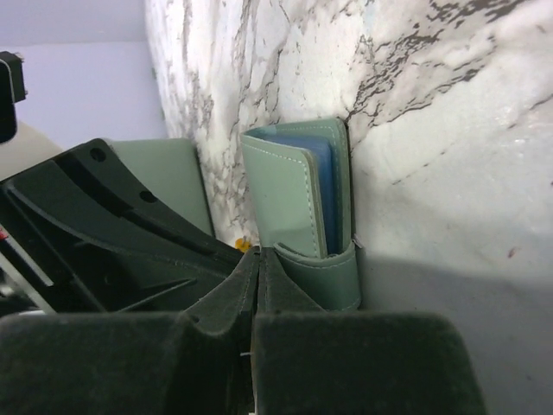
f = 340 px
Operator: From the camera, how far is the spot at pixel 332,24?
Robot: 10.6 cm.
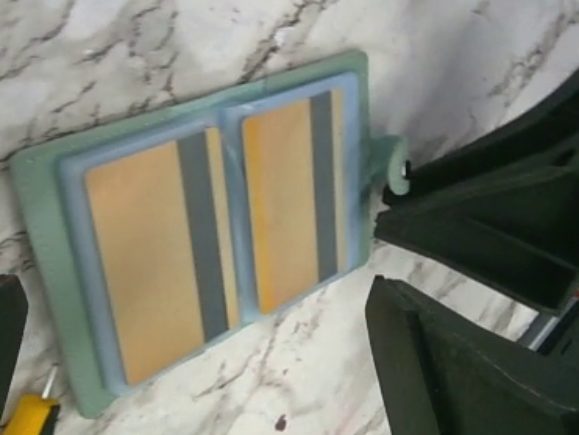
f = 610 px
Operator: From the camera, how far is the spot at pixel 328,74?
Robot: 26.0 cm.
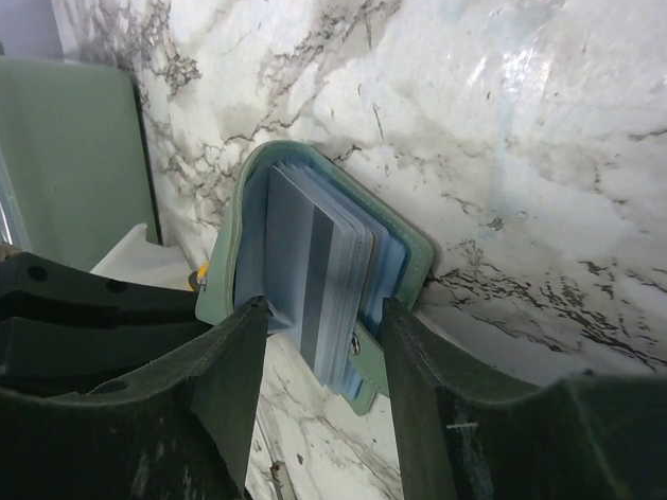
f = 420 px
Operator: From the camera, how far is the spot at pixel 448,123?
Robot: 12.4 cm.
